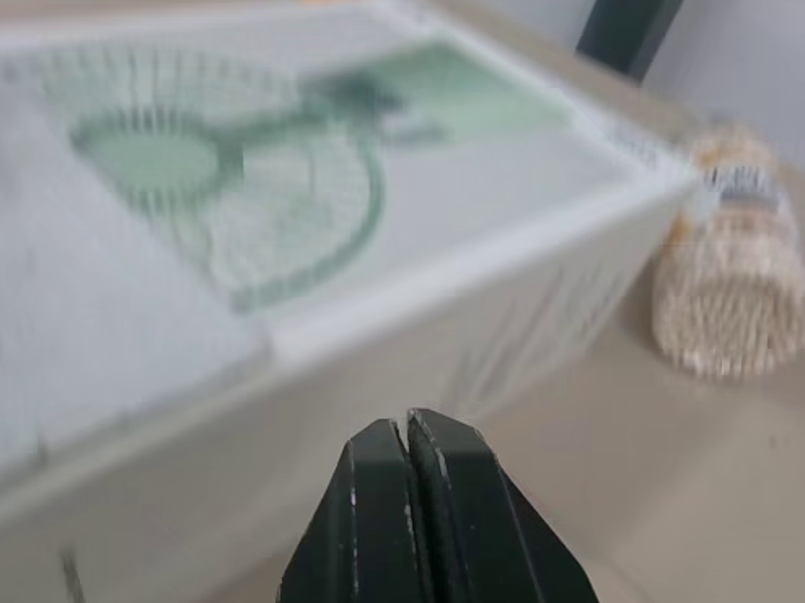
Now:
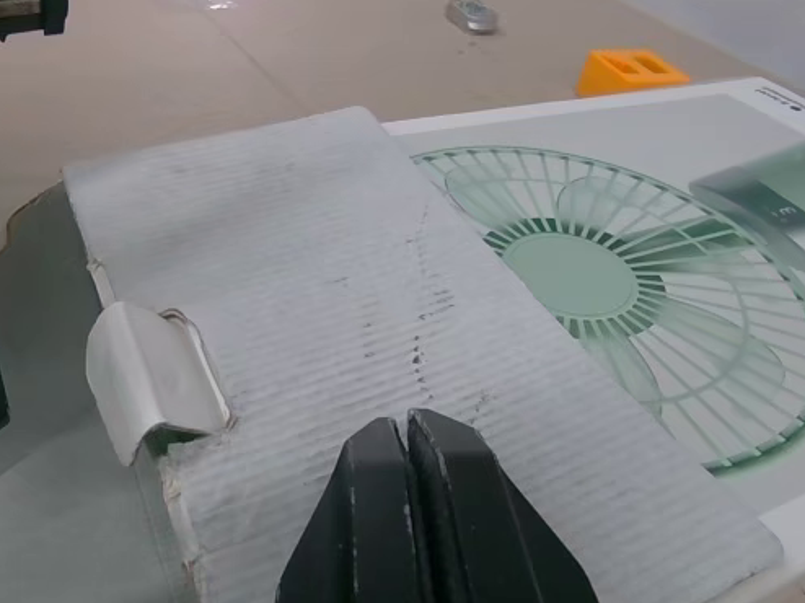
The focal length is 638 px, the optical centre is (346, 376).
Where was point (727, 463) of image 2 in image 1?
[256, 291]
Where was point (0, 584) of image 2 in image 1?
out of view
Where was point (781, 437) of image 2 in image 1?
[314, 267]
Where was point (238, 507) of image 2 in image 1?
out of view
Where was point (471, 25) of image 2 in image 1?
out of view
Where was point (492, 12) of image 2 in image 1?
out of view
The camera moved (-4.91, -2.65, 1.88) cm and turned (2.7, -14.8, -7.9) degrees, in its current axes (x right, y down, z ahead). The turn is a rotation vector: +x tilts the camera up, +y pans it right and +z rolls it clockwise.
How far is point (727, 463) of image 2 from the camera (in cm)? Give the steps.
In image 1: (256, 291)
Lens distortion: small
Corrected for the turn = (256, 291) rotated by (-2.7, 14.8, 7.9) degrees = (432, 321)
Shift in x = 432 − 727 = -295 px
Pixels from centre = 432 − 346 = 86 px
Depth = (focal length × move right − pixels from centre × move ahead) / shift = (638 × (-4.91) − 86 × 1.88) / (-295) = (-3132.58 − 161.68) / (-295) = -3294.26 / (-295) = 11.2 cm
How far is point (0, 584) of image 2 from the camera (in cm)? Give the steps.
In image 1: out of view, so can't triangulate
Depth by eye ≈ 16.2 cm
